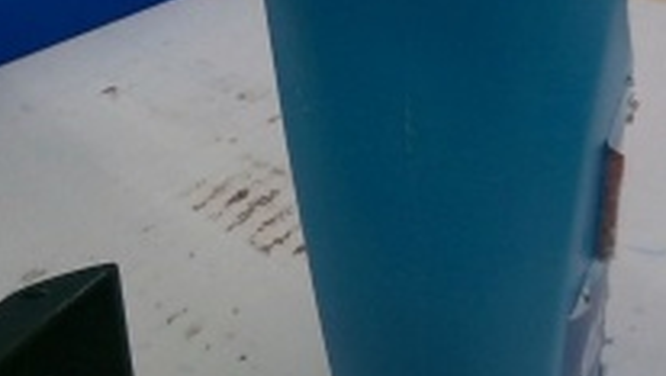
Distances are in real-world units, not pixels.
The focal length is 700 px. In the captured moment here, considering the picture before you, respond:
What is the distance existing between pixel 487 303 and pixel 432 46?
3.5 cm

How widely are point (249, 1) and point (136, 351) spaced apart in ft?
0.97

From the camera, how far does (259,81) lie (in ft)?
1.22

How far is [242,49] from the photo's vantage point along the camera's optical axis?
40.5 centimetres

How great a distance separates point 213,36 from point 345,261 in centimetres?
35.1

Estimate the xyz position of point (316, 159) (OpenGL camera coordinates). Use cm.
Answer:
(-0.2, 0.3, -8.8)

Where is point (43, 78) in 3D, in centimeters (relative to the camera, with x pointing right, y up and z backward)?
(-15.7, 5.9, -40.7)

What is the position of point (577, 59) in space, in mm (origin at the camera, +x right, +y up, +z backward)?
(27, 14, -75)

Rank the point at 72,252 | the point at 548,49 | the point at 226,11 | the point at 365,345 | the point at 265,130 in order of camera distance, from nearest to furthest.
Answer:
the point at 548,49, the point at 365,345, the point at 72,252, the point at 265,130, the point at 226,11

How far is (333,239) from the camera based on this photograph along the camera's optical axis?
94mm

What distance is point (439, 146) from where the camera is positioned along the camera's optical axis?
0.08m

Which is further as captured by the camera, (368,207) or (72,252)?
(72,252)

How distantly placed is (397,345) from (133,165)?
245 mm

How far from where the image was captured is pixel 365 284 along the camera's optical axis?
0.09 metres

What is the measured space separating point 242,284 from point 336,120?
170mm

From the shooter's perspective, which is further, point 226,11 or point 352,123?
point 226,11

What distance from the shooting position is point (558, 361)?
0.10 m

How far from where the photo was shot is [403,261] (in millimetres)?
88

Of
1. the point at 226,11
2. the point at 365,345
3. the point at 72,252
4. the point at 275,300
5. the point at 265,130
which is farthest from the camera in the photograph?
the point at 226,11

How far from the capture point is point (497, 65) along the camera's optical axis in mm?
73

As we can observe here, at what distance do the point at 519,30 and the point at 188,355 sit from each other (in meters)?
0.18

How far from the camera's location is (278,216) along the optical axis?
0.27 m
